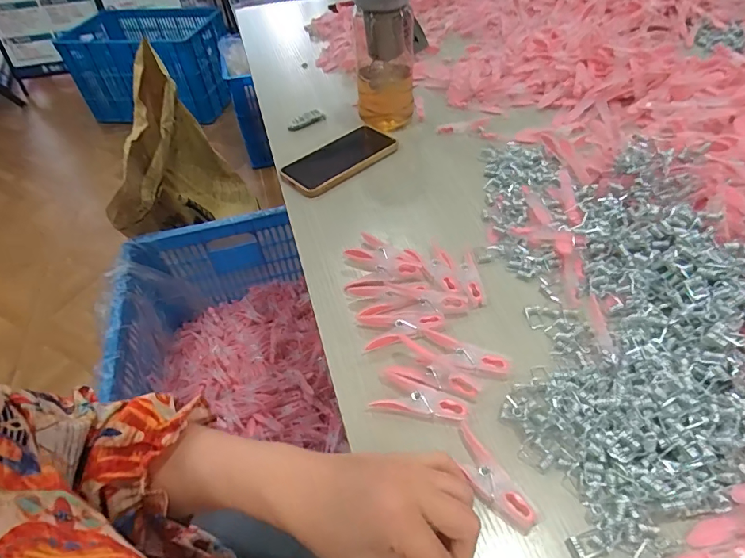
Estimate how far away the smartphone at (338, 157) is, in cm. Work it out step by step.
Edge pixels: (292, 186), (388, 135)
Physical span across the view ≈ 14.9 cm
Apparent span = √((388 - 292)² + (186 - 135)²) = 109 px
Focal length ≈ 450 px
Distance from the camera = focal length · physical span / apparent span = 450 · 14.9 / 109 = 61.5 cm
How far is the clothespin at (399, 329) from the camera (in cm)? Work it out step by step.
Edge pixels: (366, 343), (443, 326)
Physical span across the view ≈ 7.3 cm
Apparent span = √((443 - 366)² + (343 - 326)²) = 79 px
Distance from the camera = focal length · physical span / apparent span = 450 · 7.3 / 79 = 41.6 cm
